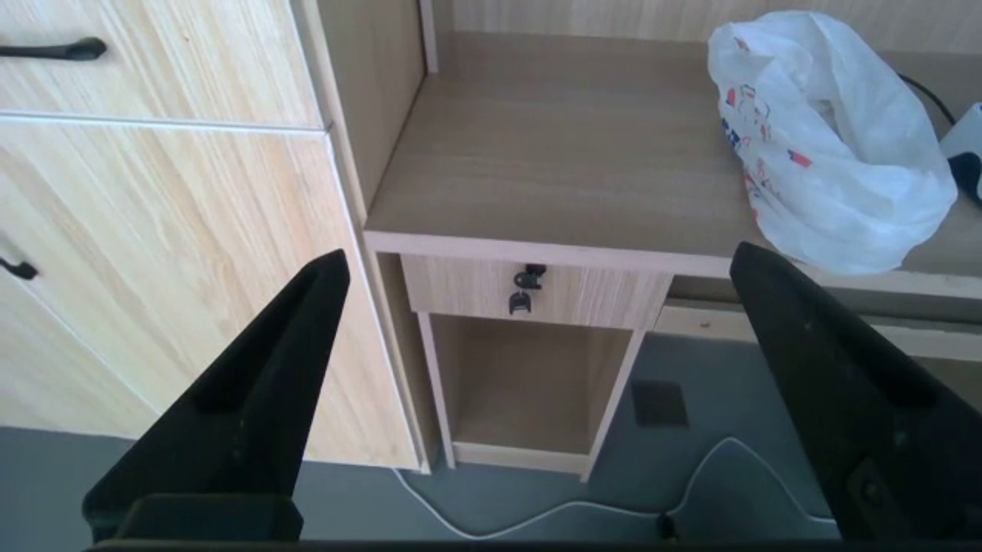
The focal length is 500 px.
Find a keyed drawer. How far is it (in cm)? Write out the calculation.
Pixel: (599, 298)
Endpoints: (406, 283), (662, 302)
Span in the image = √((662 - 406)² + (302 - 283)²) = 257 px
Actual span ≈ 29.3 cm
Depth = focal length × actual span / span in the image = 500 × 29.3 / 257 = 57.0 cm
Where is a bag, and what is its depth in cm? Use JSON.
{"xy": [853, 174], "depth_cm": 40.6}
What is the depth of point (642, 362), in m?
1.224
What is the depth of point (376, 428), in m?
0.878
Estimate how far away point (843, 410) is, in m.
0.089
